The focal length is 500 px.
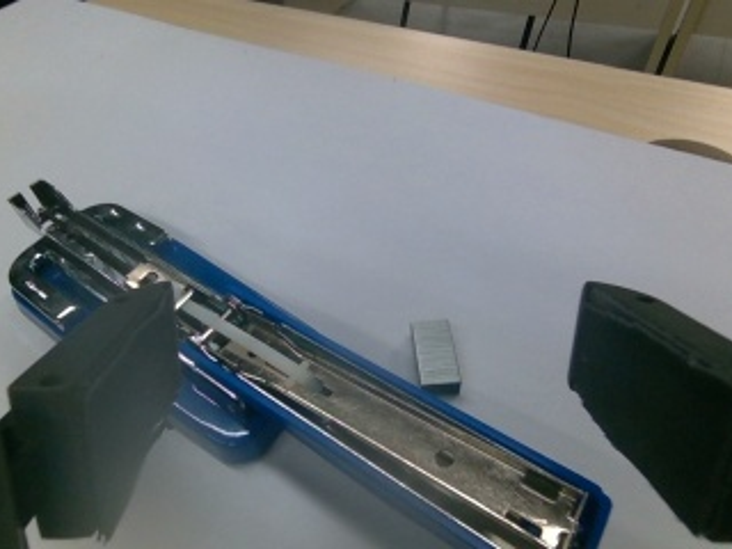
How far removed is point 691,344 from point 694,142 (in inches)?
9.30

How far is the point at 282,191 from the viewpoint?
0.228 metres

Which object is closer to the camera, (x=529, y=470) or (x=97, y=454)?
(x=97, y=454)

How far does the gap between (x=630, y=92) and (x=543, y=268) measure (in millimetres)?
173

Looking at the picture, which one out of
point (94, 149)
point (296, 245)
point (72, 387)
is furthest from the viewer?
point (94, 149)

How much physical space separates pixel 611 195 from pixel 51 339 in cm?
23.1

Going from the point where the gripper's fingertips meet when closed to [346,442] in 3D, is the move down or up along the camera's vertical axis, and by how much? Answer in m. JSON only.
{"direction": "down", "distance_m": 0.033}

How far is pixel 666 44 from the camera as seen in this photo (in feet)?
3.830

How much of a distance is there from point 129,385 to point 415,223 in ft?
0.502

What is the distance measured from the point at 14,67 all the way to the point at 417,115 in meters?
0.299

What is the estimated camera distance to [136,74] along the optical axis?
0.316 metres

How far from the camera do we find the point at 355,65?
13.56 inches

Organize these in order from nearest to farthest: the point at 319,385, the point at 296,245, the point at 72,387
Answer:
the point at 72,387 → the point at 319,385 → the point at 296,245

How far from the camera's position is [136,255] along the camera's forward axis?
16.5 cm

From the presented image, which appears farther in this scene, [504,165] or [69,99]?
[69,99]

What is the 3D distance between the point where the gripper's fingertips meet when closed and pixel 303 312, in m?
0.074

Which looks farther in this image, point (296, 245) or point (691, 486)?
point (296, 245)

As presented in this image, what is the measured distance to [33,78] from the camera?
324 millimetres

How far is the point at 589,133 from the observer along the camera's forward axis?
240 mm

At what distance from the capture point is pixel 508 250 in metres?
0.196

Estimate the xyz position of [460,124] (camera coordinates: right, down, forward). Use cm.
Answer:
(4.7, -7.5, 25.1)

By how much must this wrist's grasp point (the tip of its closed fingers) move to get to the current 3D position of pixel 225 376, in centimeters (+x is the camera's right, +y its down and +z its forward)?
(-3.8, 2.1, 1.9)

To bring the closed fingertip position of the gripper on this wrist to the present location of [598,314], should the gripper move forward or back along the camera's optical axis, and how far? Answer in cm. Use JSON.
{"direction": "back", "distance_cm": 2.4}

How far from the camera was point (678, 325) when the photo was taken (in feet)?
0.261

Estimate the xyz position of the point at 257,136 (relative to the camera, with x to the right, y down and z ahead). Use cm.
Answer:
(-5.8, -7.3, 25.9)

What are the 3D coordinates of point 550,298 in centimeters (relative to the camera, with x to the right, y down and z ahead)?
(6.4, 0.8, 18.0)

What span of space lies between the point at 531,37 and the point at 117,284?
1338 mm
